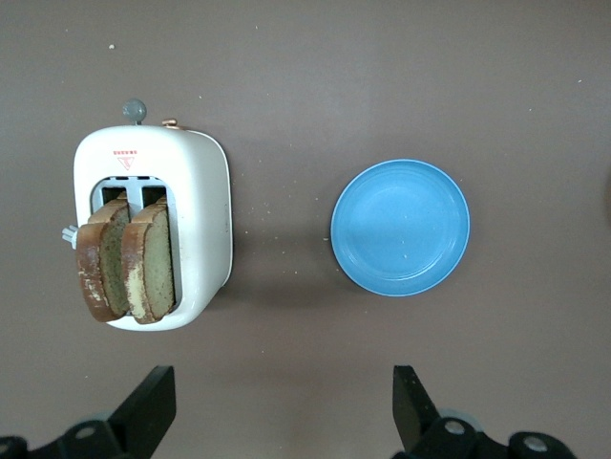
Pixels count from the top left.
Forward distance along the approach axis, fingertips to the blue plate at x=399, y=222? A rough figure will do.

About 15 in.

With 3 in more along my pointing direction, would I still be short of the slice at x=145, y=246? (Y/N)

Y.

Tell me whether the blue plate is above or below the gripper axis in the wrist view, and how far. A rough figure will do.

Up: 2 in.

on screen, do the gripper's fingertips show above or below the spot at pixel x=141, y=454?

Above.

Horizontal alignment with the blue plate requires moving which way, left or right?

Right.

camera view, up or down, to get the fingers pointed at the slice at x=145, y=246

Up.

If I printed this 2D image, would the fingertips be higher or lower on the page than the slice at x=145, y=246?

Lower.

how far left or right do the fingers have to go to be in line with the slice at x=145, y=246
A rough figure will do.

Left: 5 in.

